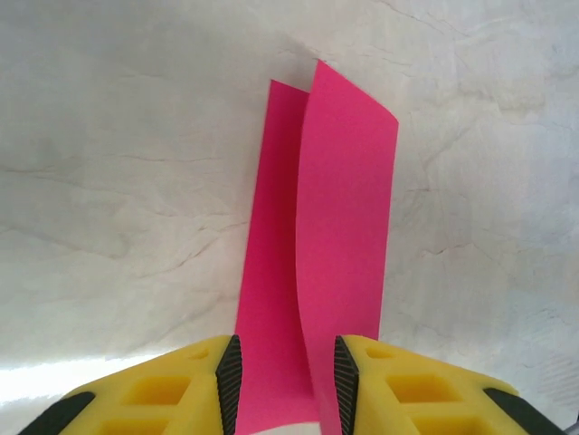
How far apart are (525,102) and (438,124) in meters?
0.139

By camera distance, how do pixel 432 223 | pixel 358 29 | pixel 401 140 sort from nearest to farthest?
1. pixel 358 29
2. pixel 401 140
3. pixel 432 223

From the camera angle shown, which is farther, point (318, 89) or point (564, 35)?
point (564, 35)

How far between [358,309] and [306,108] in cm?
13.0

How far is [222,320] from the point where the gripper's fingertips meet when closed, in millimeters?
92

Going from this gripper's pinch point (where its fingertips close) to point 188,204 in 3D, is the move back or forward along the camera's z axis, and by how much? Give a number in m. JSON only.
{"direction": "forward", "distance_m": 0.068}

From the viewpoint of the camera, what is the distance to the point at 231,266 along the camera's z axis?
17.7 centimetres

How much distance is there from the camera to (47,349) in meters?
0.136

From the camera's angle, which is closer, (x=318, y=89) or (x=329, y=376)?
(x=318, y=89)

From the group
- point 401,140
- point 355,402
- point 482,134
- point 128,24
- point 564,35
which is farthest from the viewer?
point 564,35

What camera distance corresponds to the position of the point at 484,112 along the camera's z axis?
0.950 feet

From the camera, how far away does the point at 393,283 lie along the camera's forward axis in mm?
250

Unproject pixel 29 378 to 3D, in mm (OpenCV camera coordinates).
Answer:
(-97, 61, 134)

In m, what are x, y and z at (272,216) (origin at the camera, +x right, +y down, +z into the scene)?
(-0.006, -0.001, 0.187)

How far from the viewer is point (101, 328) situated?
14.6cm

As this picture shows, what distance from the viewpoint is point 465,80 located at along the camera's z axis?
0.269 m

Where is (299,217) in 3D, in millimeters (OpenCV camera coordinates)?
(9, 0, 196)

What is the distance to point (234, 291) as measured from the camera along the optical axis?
0.180 m

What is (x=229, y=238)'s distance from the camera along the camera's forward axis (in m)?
0.174

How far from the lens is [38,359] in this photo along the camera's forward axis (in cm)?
13.5

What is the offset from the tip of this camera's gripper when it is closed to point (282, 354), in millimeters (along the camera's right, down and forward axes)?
(-2, 42, 109)

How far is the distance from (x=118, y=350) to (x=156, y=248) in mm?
46

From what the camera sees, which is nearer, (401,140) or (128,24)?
(128,24)

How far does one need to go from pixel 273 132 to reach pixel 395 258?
0.129 meters

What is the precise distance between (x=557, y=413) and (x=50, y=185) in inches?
25.47

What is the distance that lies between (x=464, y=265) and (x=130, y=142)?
0.906ft

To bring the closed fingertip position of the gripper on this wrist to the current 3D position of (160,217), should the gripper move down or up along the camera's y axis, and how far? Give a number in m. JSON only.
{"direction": "up", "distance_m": 0.035}
